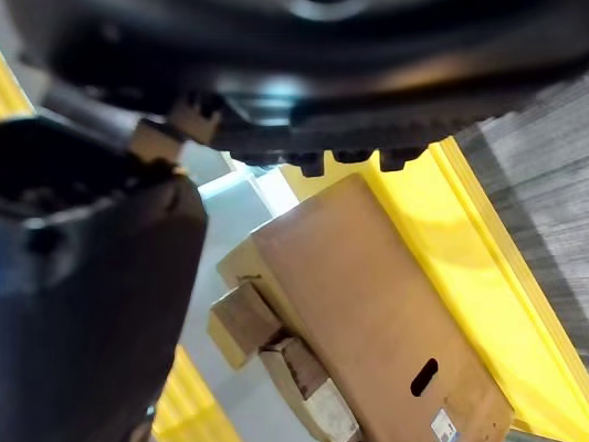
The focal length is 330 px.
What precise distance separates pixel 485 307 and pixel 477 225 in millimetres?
180

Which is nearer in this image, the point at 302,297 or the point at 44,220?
the point at 44,220

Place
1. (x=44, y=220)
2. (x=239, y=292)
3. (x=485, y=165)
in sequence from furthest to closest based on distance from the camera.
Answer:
1. (x=485, y=165)
2. (x=239, y=292)
3. (x=44, y=220)

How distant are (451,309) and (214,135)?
74.5 centimetres

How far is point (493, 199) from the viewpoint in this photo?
75.6 cm

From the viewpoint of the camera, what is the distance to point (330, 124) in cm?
6.6

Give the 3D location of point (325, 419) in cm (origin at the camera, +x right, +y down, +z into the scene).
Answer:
(4.8, 30.8, 50.8)

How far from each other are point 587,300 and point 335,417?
612mm

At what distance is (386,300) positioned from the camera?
0.625m

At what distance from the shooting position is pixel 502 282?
576mm

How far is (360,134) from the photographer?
0.233ft

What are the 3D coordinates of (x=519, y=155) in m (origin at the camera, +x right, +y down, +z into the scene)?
(0.456, -0.132, 0.673)

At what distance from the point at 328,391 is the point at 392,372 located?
145mm

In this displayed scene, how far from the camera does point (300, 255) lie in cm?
56.3

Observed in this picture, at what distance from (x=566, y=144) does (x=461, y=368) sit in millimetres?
474

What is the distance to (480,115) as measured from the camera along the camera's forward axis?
62mm

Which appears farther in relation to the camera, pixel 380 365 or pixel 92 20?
pixel 380 365

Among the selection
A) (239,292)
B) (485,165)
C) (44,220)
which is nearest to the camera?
(44,220)

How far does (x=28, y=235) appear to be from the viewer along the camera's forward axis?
38 millimetres

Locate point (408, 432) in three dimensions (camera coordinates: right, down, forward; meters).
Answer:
(0.203, 0.378, 0.585)

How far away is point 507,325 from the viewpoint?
1.998ft

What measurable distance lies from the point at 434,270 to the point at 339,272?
222mm
